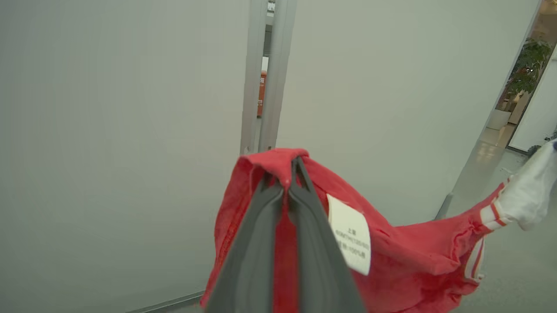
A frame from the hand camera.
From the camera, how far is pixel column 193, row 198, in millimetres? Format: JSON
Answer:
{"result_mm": 434}
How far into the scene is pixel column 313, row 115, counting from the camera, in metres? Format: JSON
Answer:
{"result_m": 0.472}
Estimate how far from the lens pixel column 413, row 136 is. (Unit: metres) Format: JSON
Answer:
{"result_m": 0.633}
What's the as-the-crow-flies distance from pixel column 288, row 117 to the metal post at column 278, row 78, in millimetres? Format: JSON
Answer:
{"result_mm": 83}
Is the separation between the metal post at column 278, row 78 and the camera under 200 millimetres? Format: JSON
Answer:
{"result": false}
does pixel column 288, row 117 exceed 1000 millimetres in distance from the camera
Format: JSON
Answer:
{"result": false}
